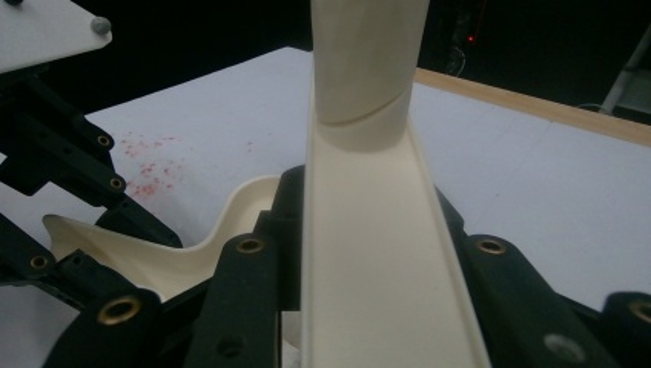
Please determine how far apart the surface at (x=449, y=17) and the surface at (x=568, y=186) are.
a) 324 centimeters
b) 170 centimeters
b
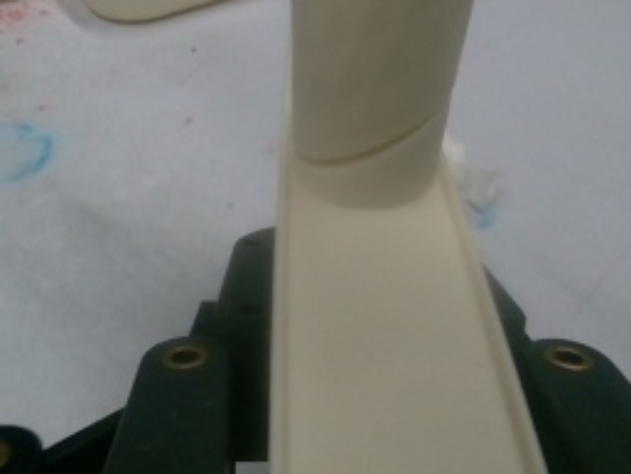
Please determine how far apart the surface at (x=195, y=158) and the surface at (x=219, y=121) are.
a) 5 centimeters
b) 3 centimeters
b
